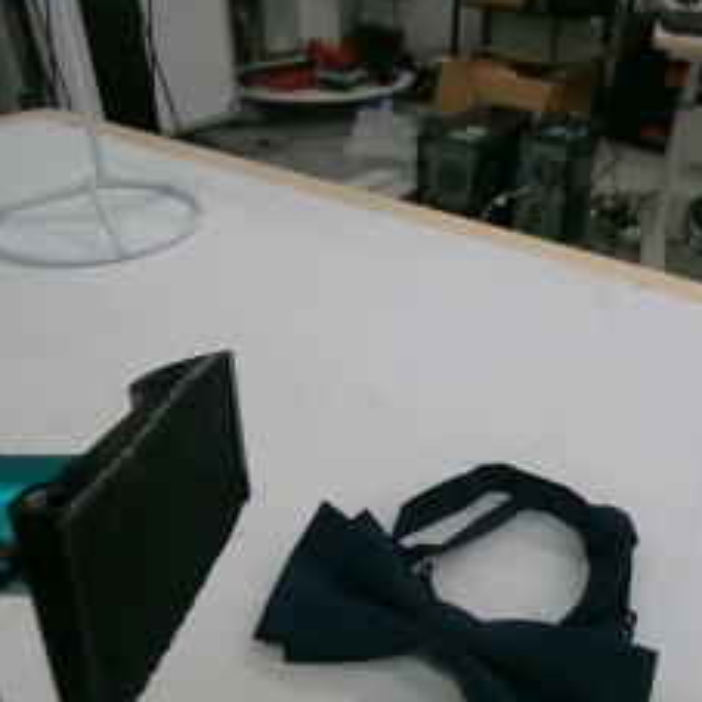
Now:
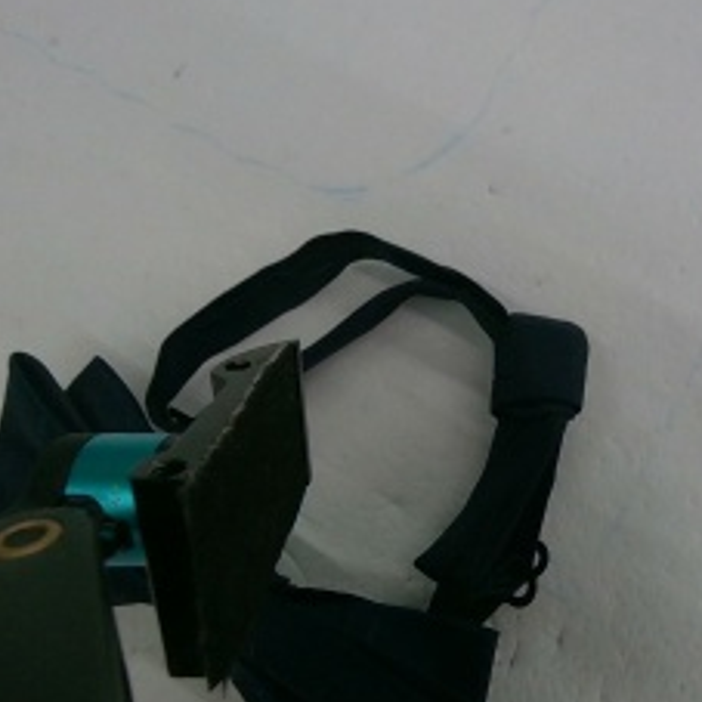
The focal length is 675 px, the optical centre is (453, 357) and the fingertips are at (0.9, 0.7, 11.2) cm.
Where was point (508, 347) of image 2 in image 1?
[592, 518]
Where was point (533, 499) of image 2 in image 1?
[623, 583]
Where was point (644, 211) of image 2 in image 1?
[642, 476]
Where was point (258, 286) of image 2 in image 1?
[448, 488]
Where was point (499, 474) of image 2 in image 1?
[595, 577]
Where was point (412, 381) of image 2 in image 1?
[532, 553]
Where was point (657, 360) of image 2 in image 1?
[667, 542]
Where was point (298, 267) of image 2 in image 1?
[466, 482]
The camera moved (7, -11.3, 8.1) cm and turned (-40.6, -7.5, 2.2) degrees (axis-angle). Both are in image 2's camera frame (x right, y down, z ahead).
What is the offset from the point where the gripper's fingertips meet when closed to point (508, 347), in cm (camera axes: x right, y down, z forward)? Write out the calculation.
In image 1: (592, 518)
Lens distortion: small
Without the rotation = (592, 518) rotated by (40.6, 7.5, -2.2) degrees = (707, -3)
Disparity in y = -3 - 347 = -350 px
Pixels from centre = -3 - 357 = -360 px
Depth = (focal length * move down - pixels from centre * move ahead) / disparity = (675 * (-11.3) - (-360) * 8.1) / (-350) = (-7627.5 - (-2916)) / (-350) = -4711.5 / (-350) = 13.5 cm
Right of the camera = (x - centre x) * depth / focal length = (508 - 453) * 13.5 / 675 = 1.1 cm
Down from the camera = (y - centre y) * depth / focal length = (347 - 357) * 13.5 / 675 = -0.2 cm
From the fingertips = (right, down, depth) - fingertips = (1.1, -0.2, 13.5) - (0.9, 0.7, 11.2) = (0.2, -0.9, 2.3) cm
Would closing now pinch that exact spot? no
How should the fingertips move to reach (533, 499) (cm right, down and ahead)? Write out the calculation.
In image 1: (623, 583)
Lens distortion: small
Without the rotation = (623, 583) rotated by (40.6, 7.5, -2.2) degrees = (730, 72)
Disparity in y = 72 - 499 = -427 px
Pixels from centre = 72 - 357 = -285 px
Depth = (focal length * move down - pixels from centre * move ahead) / disparity = (675 * (-11.3) - (-285) * 8.1) / (-427) = (-7627.5 - (-2308.5)) / (-427) = -5319 / (-427) = 12.5 cm
Right of the camera = (x - centre x) * depth / focal length = (533 - 453) * 12.5 / 675 = 1.5 cm
Down from the camera = (y - centre y) * depth / focal length = (499 - 357) * 12.5 / 675 = 2.6 cm
From the fingertips = (right, down, depth) - fingertips = (1.5, 2.6, 12.5) - (0.9, 0.7, 11.2) = (0.6, 1.9, 1.3) cm
Would closing now pinch that exact spot? no
